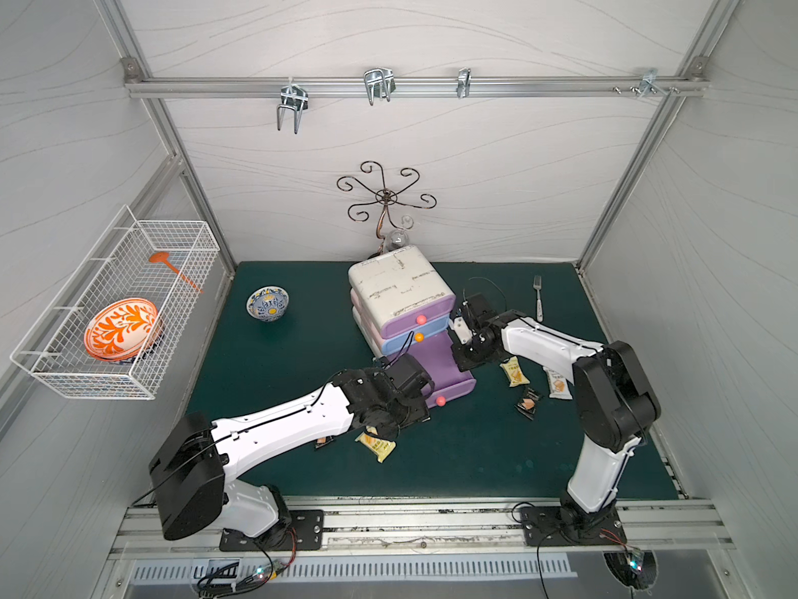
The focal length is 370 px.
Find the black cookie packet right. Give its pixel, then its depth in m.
(527, 405), 0.909 m
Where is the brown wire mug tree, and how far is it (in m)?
(389, 200), 0.943 m
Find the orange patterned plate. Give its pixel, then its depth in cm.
(125, 328), 65.2 cm
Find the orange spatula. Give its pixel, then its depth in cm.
(161, 256), 79.4 cm
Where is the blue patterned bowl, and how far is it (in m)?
(267, 303), 1.103 m
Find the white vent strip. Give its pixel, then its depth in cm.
(298, 568), 70.9 cm
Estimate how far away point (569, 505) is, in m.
0.67
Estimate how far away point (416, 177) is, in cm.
98.4
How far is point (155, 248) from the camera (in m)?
0.81
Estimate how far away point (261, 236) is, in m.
1.17
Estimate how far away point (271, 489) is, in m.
0.66
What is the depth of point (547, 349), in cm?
60.1
